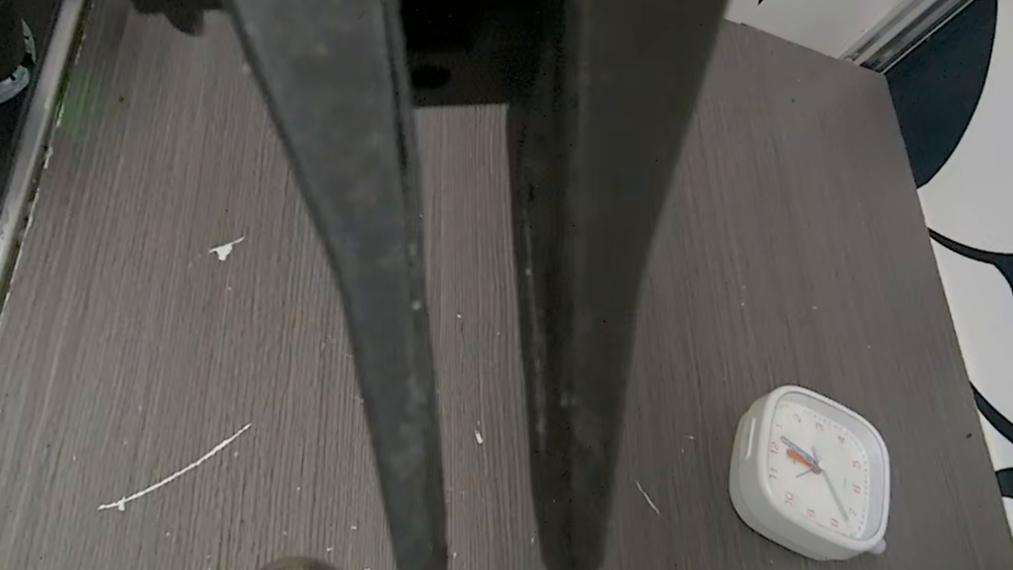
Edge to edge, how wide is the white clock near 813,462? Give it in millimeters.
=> approximately 104 millimeters
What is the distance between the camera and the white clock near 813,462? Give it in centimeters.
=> approximately 48.1 centimeters
